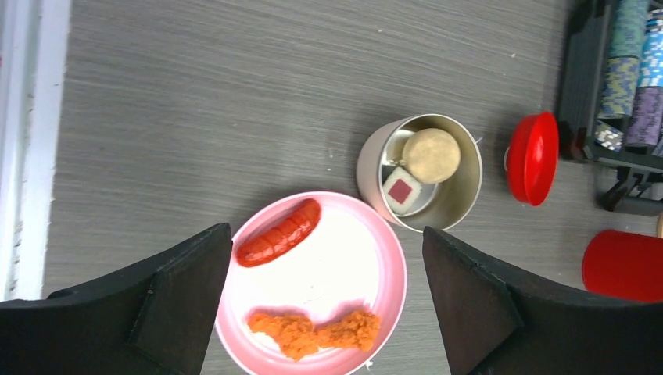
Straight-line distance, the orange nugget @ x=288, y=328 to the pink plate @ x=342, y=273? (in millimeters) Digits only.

79

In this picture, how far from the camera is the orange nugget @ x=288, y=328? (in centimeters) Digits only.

32.5

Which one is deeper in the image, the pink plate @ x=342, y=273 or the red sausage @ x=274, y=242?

pink plate

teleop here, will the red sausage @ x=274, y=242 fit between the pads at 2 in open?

yes

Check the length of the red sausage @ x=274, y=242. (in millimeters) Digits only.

91

